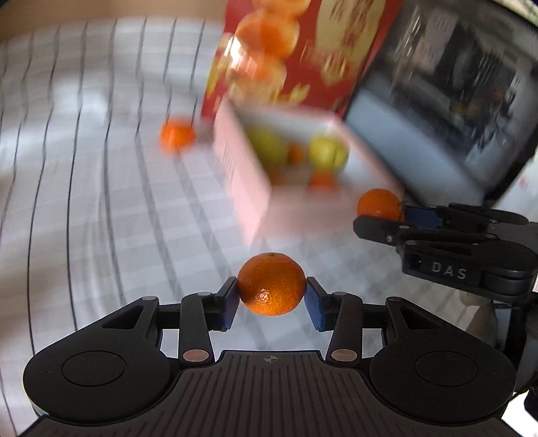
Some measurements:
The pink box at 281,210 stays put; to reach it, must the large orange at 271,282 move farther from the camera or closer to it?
farther
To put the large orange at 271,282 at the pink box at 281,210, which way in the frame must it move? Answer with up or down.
up
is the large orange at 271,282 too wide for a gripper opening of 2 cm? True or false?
True.
